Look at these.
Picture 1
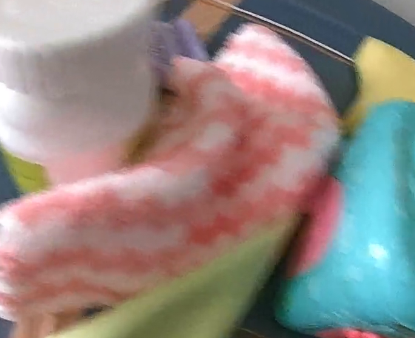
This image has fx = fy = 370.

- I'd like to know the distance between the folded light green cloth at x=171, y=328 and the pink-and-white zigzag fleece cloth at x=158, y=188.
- around 4.9 cm
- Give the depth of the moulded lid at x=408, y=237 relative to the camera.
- around 8.8 cm
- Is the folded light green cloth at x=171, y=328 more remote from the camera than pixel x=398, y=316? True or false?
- true
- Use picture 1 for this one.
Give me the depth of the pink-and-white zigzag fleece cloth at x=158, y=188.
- around 10.8 cm
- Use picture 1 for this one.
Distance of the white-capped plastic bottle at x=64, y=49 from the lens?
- around 8.0 cm
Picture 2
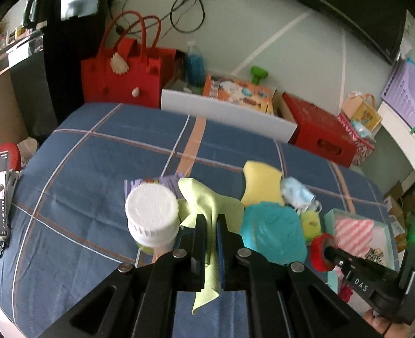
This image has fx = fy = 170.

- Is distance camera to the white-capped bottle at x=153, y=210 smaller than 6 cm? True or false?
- false
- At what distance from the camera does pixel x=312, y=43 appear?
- around 48.3 cm
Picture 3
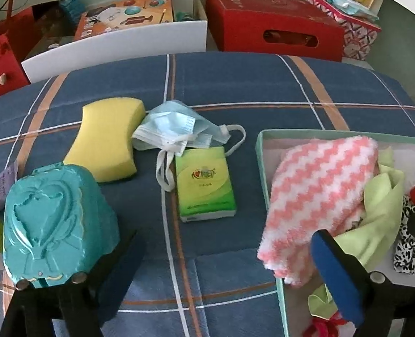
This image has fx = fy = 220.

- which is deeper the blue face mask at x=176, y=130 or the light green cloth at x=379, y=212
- the blue face mask
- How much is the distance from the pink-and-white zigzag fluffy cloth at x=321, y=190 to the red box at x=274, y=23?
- around 42.5 cm
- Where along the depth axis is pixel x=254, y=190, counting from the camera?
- around 21.3 cm
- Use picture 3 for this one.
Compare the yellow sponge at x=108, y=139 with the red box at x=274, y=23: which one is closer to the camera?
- the yellow sponge
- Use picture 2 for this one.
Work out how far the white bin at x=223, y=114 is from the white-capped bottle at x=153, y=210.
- around 38.0 cm
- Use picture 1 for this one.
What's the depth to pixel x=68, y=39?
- around 8.0 cm
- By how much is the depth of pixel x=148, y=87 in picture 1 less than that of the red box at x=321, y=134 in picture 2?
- 39.7 cm
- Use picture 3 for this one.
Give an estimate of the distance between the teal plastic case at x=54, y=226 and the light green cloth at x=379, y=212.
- around 22.7 cm
